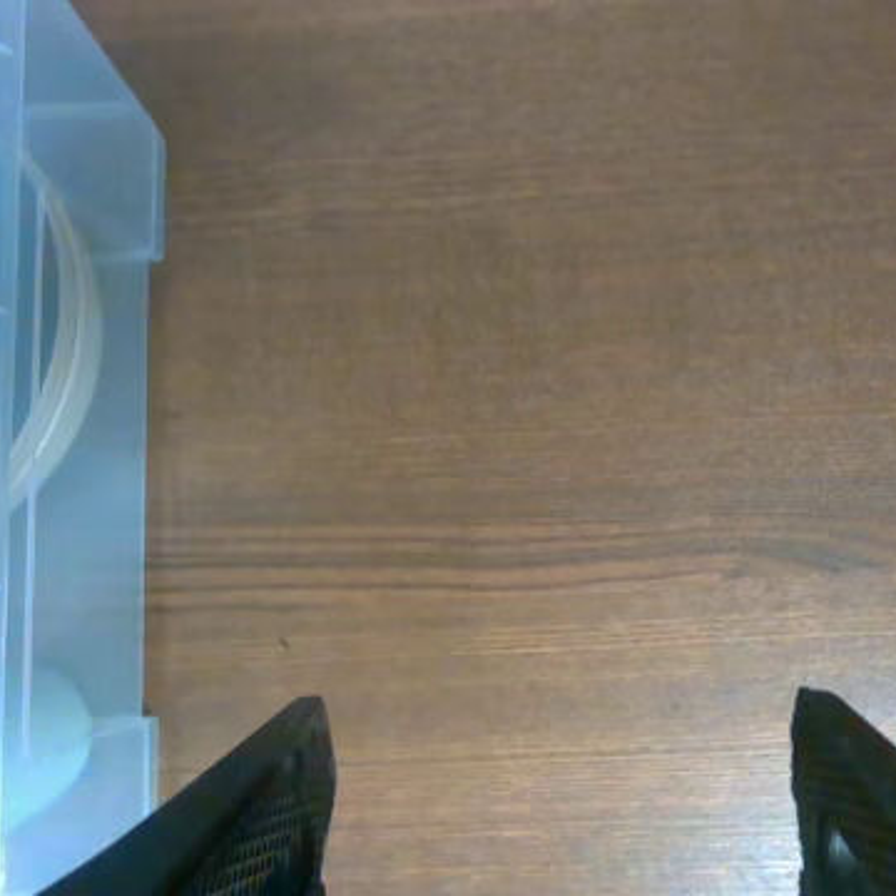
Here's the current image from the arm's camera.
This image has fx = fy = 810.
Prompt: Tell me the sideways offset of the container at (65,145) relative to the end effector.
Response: 177 mm to the left

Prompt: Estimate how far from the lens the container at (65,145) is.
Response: 295 mm

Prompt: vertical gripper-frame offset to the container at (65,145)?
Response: 49 mm up

